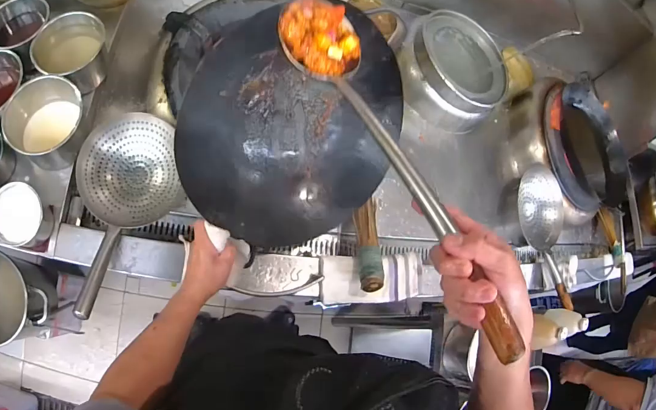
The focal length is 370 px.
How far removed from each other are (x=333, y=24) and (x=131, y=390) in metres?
0.563

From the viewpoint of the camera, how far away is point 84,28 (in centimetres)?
63.4

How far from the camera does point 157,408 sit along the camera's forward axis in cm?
37.3

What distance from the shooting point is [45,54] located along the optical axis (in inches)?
23.09

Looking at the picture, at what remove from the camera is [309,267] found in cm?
76.5

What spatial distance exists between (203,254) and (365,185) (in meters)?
0.360

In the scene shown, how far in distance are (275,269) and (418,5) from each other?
3.327ft

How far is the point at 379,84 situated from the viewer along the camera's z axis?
26.99 inches

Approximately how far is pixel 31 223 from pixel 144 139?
305mm

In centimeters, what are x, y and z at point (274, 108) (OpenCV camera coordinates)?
(-10.0, -18.4, 68.8)

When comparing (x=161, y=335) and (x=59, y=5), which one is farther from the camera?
(x=59, y=5)

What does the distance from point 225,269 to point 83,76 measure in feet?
1.841

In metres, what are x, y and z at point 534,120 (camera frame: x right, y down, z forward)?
(0.725, -0.253, 1.121)

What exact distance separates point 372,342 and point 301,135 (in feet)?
3.054

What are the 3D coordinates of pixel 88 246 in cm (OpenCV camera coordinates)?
(-45.7, 9.7, 61.8)

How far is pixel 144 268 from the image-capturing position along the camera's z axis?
0.669m

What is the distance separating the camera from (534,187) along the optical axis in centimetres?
106.6

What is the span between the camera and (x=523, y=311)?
1.077 ft

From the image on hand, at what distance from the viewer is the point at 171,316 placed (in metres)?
0.491
